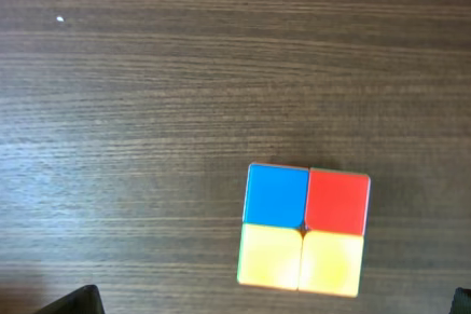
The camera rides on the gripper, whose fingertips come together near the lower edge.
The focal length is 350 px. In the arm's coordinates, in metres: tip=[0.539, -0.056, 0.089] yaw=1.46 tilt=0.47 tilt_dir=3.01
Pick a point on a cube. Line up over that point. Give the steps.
Cube: at (331, 250)
Going straight down, the gripper lands at: (278, 264)
Gap right in the picture ≈ 0.023 m
Gap up in the picture ≈ 0.006 m
Picture right, in the arm's axes = (cos(yaw), sin(yaw)) = (cos(1.46), sin(1.46)) = (0.111, 0.994)
Picture up, in the arm's axes = (-sin(yaw), cos(yaw)) = (-0.994, 0.111)
Move = gap right · picture right + gap up · picture up = 0.023 · (0.111, 0.994) + 0.006 · (-0.994, 0.111) = (-0.003, 0.024) m
Goal = tip + move = (0.539, -0.056) + (-0.003, 0.024) = (0.536, -0.032) m
Length of the move = √((-0.003)² + 0.024²) = 0.024 m
Lined up before the move (within 0.02 m)? 0.024 ≥ 0.02, so no
